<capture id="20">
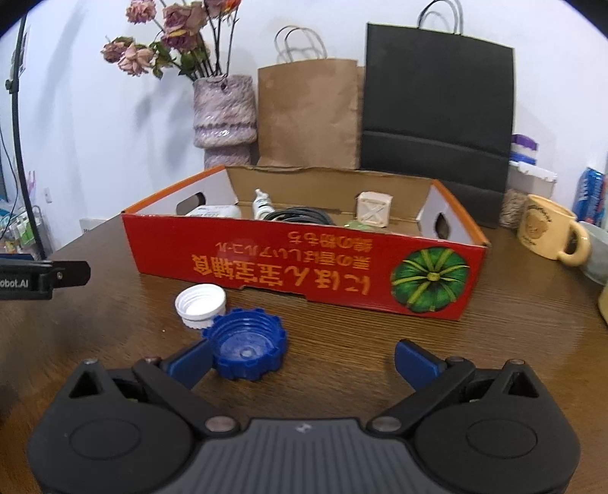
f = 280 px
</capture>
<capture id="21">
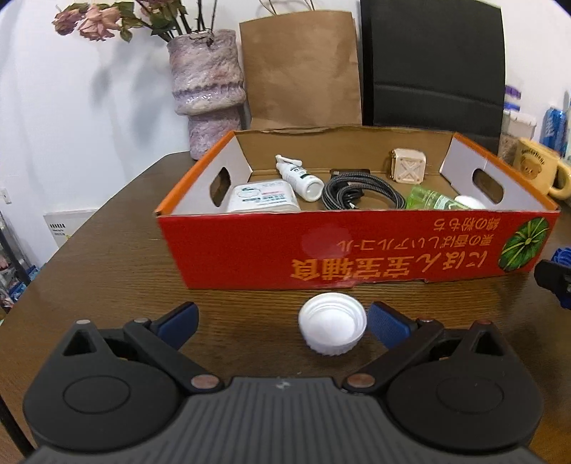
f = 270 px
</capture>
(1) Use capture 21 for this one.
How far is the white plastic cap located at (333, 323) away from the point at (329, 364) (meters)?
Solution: Around 0.025 metres.
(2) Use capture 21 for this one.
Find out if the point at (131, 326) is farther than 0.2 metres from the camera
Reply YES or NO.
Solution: NO.
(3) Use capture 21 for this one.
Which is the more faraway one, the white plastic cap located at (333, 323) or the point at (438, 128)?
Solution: The point at (438, 128).
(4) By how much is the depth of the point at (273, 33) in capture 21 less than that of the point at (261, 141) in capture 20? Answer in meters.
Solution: 0.163 metres.
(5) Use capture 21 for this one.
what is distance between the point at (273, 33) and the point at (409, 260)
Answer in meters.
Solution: Around 0.429 metres.
